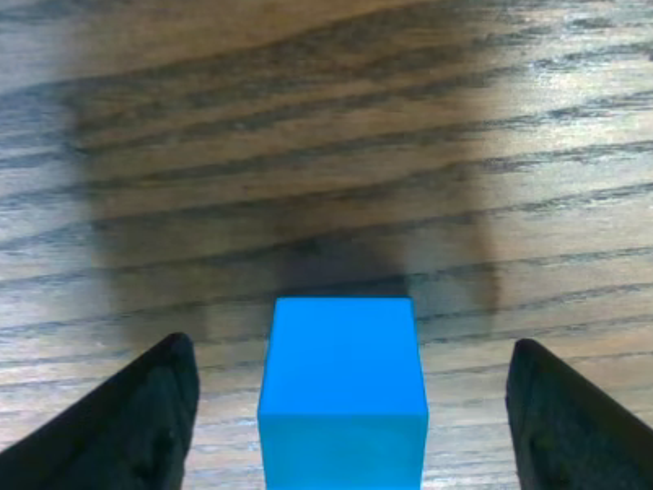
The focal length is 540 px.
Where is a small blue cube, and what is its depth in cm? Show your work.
Location: (342, 407)
Edges: (262, 393), (424, 393)
Size in pixels = 424 - 262 = 162 px
Physical size: about 2.5 cm
Distance from the camera = focal length * physical size / size in pixels = 540 * 2.5 / 162 = 8.3 cm
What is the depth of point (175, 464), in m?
0.09
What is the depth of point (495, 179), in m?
0.09
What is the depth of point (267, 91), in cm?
8.2
